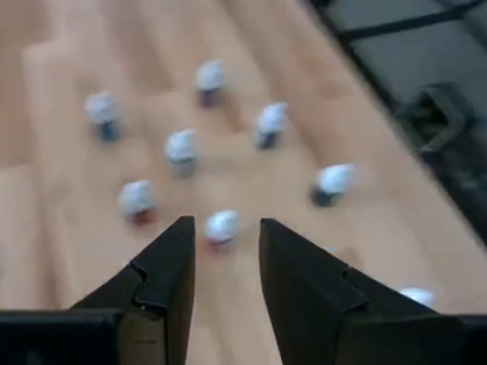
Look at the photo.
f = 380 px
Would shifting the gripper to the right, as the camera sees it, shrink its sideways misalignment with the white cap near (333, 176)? Yes
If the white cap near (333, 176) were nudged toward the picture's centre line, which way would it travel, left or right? Left
